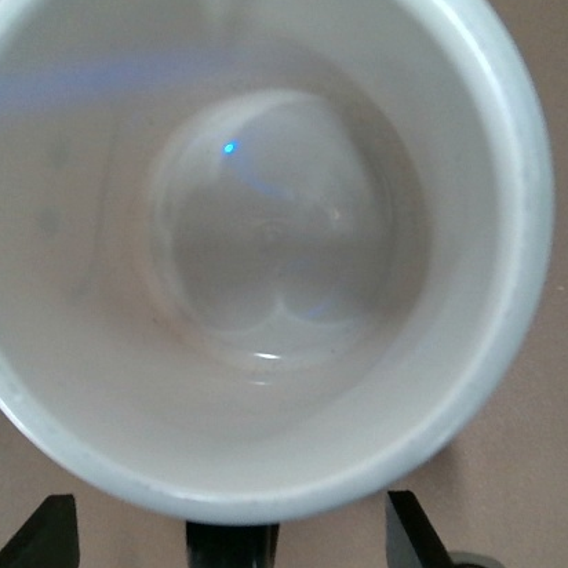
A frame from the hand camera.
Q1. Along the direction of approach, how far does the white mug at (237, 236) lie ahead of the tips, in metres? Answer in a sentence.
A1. Along where the gripper points, the separation between its tips and the white mug at (237, 236) is 0.008 metres.

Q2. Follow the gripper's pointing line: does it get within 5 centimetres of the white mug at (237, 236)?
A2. no

